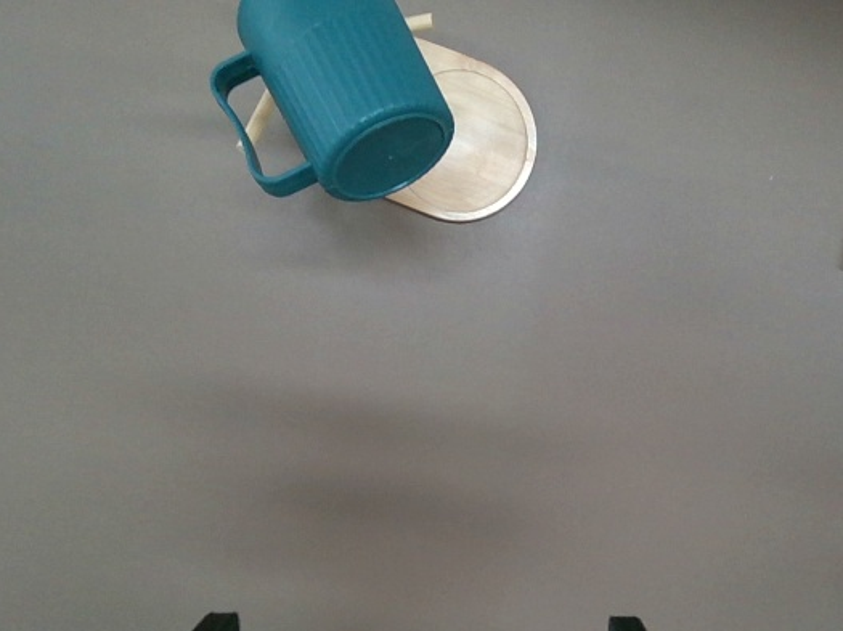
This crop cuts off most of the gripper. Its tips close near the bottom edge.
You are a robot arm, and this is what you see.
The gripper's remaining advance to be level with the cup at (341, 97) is 13.7 centimetres.
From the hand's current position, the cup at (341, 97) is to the left.
